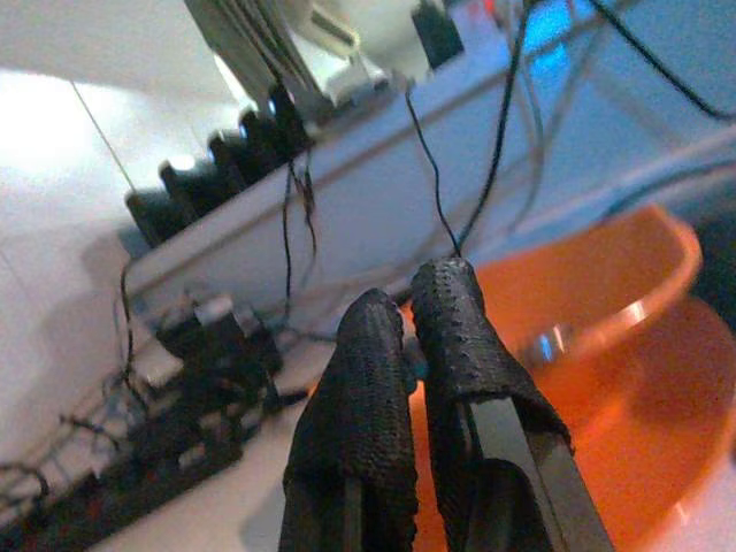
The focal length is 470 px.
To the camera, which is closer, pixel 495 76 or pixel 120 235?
pixel 495 76

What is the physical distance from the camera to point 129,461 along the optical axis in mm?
406

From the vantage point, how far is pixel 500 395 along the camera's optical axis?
0.062m

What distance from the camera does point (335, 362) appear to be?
2.96 inches

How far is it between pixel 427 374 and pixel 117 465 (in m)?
0.435

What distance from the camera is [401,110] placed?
526 millimetres

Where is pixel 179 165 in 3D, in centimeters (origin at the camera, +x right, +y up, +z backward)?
(-28.9, 17.0, -70.4)

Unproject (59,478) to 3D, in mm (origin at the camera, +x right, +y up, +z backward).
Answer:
(-368, -240, -547)

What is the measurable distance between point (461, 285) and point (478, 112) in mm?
476

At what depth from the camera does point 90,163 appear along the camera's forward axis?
0.788m

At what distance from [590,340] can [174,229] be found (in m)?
0.708

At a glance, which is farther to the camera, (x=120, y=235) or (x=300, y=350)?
(x=120, y=235)

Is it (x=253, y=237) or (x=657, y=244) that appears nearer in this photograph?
(x=657, y=244)

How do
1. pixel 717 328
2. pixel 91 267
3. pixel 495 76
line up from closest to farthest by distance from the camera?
pixel 717 328
pixel 495 76
pixel 91 267

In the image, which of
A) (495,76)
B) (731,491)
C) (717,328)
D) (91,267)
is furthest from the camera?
(91,267)

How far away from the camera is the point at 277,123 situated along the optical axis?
0.640 metres

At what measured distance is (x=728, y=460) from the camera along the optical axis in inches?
6.13

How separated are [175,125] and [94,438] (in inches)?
27.10

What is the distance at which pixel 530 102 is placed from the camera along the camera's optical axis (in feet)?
1.630

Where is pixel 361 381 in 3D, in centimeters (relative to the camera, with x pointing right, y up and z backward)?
(-0.1, -1.5, -6.7)

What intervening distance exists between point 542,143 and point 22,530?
620mm

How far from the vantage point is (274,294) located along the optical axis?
662 mm

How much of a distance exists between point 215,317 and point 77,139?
1.496 ft
